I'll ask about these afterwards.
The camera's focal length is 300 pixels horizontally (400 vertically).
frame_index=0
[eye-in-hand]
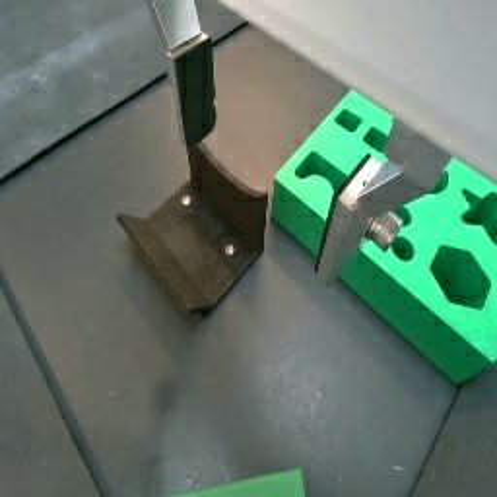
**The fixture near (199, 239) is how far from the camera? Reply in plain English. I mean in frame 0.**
About 344 mm.

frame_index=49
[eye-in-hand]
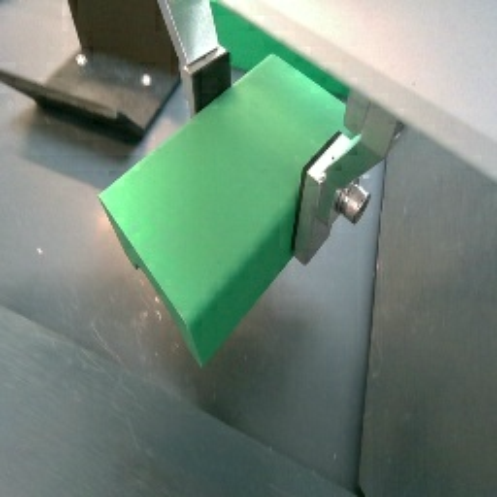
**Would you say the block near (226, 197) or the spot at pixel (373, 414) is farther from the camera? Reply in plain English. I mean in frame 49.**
I think the spot at pixel (373, 414).

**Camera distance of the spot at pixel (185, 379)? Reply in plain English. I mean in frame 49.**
Its depth is about 173 mm.

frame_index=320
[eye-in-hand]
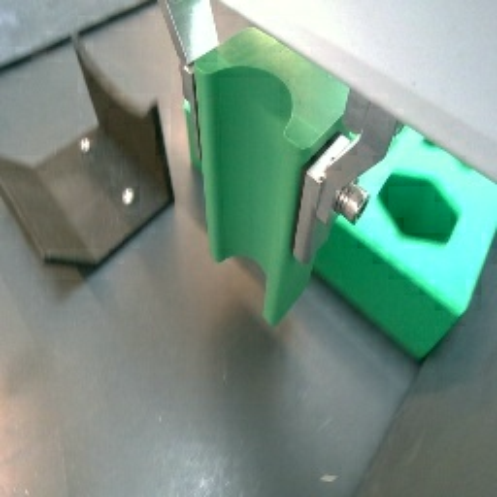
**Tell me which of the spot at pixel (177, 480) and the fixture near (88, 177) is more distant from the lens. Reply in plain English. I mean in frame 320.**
That would be the fixture near (88, 177).

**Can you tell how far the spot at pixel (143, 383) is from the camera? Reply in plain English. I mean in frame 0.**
Approximately 282 mm.

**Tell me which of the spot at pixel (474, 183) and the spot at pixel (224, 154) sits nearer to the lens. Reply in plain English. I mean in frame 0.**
Should be the spot at pixel (474, 183).

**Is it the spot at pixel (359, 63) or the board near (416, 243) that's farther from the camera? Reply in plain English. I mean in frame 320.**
The more distant is the board near (416, 243).

